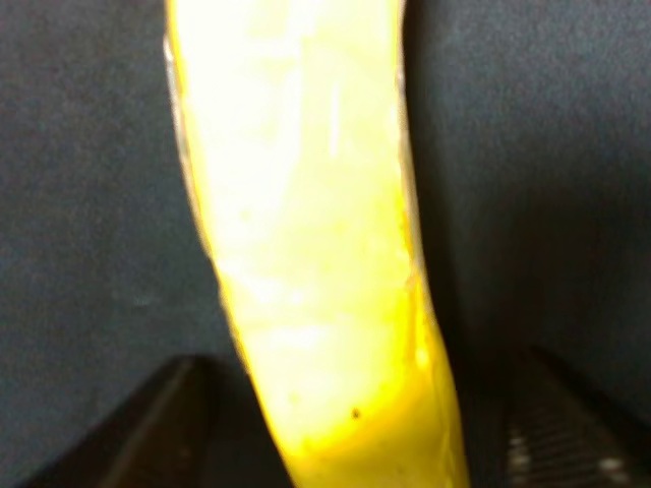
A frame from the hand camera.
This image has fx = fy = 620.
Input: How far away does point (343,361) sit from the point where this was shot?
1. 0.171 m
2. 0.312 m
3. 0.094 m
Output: 3.
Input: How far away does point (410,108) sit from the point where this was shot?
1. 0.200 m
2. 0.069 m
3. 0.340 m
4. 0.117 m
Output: 4.
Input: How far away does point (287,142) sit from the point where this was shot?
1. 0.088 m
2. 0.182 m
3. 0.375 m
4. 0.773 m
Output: 1.
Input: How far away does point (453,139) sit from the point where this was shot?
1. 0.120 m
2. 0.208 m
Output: 1.
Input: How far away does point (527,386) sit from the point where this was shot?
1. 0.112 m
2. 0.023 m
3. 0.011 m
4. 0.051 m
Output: 1.
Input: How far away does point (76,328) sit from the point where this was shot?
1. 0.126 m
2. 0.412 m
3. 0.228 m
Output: 1.
